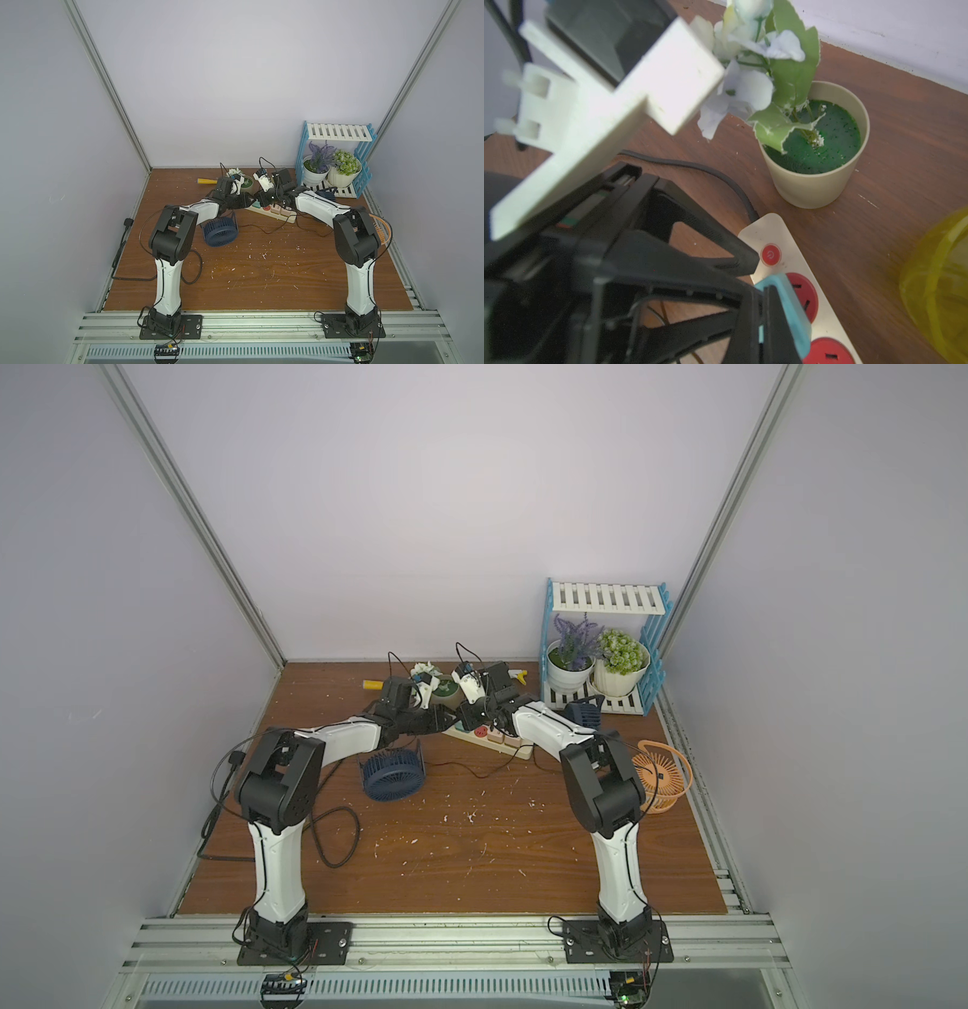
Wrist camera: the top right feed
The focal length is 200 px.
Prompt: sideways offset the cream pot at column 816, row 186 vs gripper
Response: right by 5.0 centimeters

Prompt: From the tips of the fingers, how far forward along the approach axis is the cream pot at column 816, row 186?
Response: 7.9 centimeters

